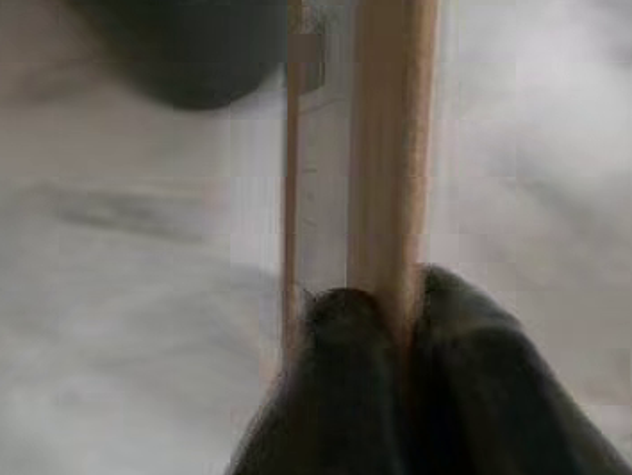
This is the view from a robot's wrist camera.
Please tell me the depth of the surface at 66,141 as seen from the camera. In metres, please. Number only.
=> 0.782
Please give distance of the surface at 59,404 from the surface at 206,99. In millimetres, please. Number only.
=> 337
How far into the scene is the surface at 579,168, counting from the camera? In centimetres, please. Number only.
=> 75.0
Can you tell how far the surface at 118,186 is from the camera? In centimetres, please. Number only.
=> 76.8
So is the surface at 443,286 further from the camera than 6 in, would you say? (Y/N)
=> N.
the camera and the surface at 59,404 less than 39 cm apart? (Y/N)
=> N.
